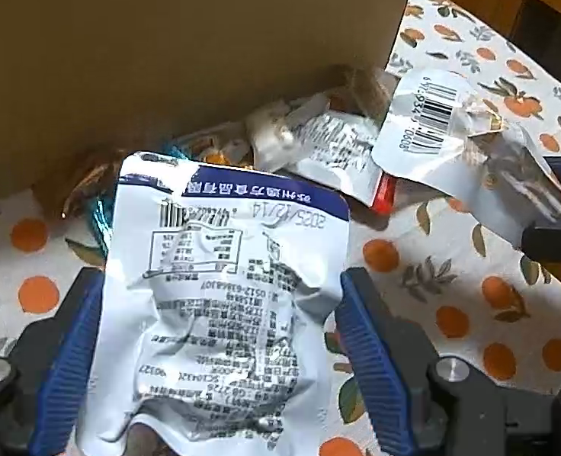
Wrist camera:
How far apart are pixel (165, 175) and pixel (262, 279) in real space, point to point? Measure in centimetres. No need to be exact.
4
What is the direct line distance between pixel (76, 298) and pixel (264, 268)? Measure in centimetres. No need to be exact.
5
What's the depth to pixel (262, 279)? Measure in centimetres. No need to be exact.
12
